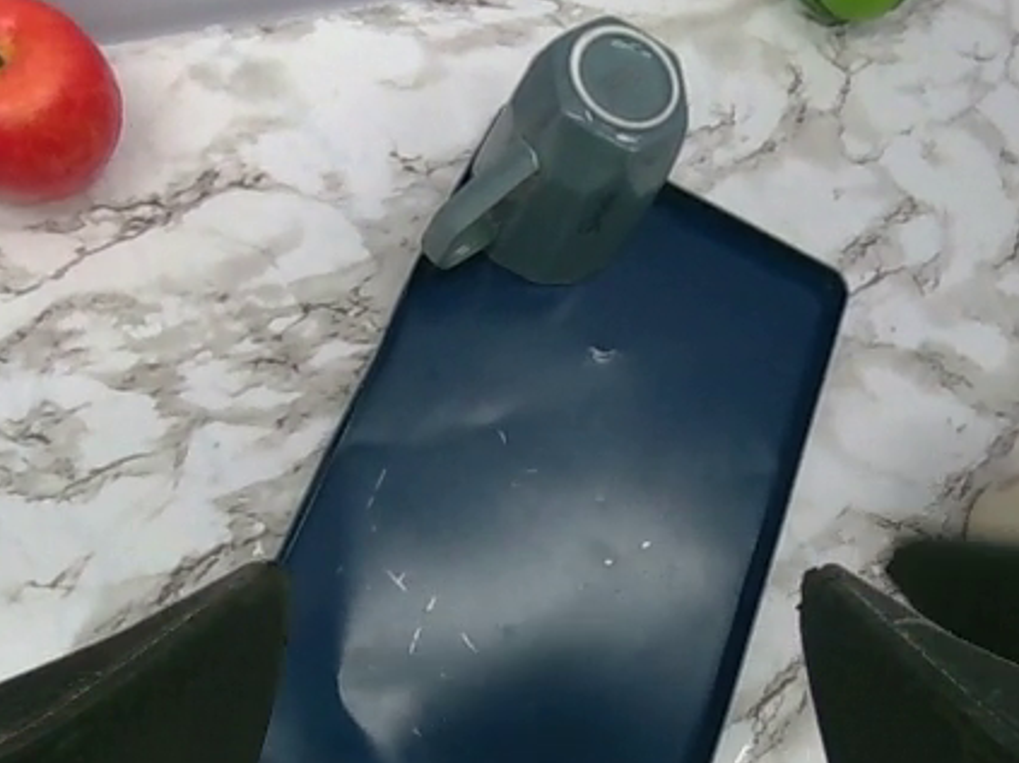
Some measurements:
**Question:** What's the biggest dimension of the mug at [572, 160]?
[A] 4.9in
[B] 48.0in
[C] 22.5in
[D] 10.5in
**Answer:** A

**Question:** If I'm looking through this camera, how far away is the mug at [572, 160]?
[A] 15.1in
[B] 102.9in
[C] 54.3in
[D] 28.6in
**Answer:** A

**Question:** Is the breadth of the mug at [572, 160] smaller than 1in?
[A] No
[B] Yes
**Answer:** A

